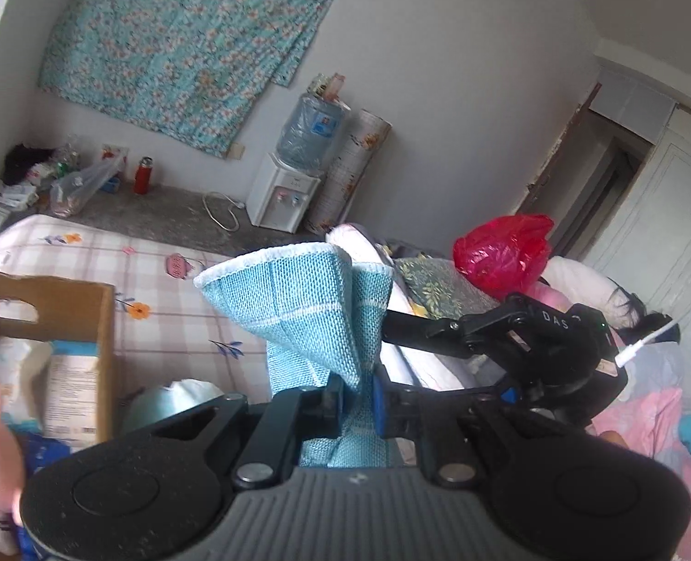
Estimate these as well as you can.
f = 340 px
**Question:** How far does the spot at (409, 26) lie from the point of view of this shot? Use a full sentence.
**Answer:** The z-distance from the camera to the spot at (409, 26) is 1.56 m.

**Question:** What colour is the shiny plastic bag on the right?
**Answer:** The shiny plastic bag is red.

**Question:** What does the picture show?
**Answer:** A black gripper holds a light blue cloth over a bed with a checked sheet, in a cluttered room with a water dispenser against the far wall.

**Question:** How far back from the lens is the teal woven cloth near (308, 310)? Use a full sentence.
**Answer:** The teal woven cloth near (308, 310) has a depth from the camera of 0.12 m.

